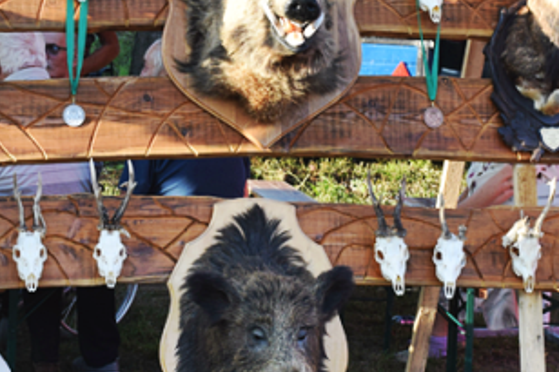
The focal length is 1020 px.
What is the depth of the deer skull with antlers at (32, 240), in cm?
320.7
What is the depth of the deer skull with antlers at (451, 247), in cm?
337.7
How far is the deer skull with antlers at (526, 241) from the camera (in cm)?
340.0
